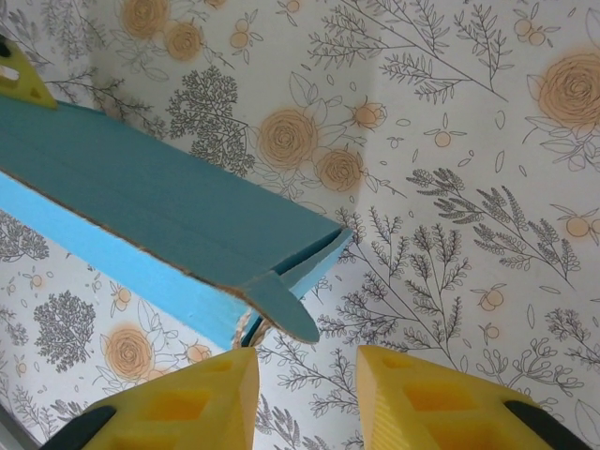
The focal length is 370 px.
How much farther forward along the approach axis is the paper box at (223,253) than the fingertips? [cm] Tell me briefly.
Still 3.6 cm.

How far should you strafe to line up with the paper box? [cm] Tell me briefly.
2.7 cm to the left.

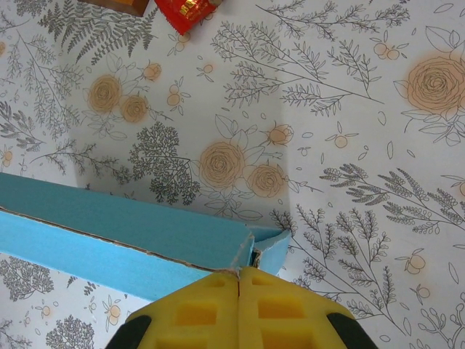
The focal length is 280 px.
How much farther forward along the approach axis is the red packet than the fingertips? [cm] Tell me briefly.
Still 21.5 cm.

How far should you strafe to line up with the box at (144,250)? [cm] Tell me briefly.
3.1 cm to the left.

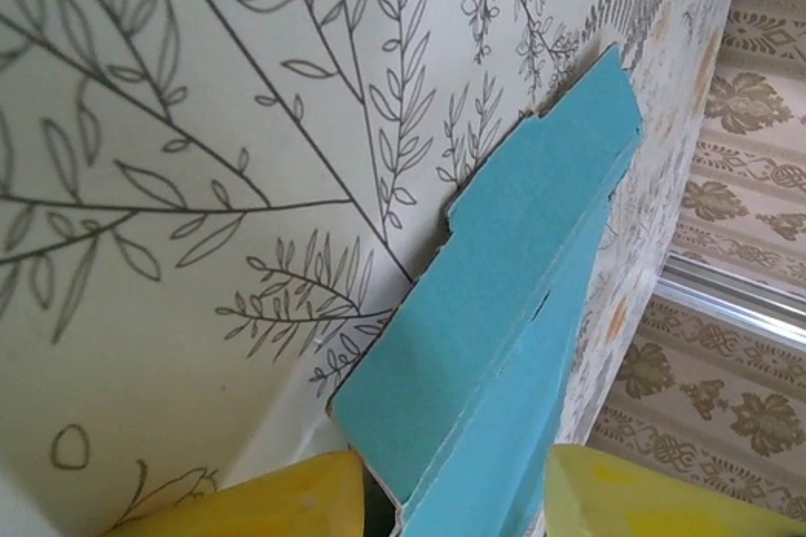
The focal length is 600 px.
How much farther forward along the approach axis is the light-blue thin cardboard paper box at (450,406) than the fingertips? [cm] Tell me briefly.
Still 1.4 cm.

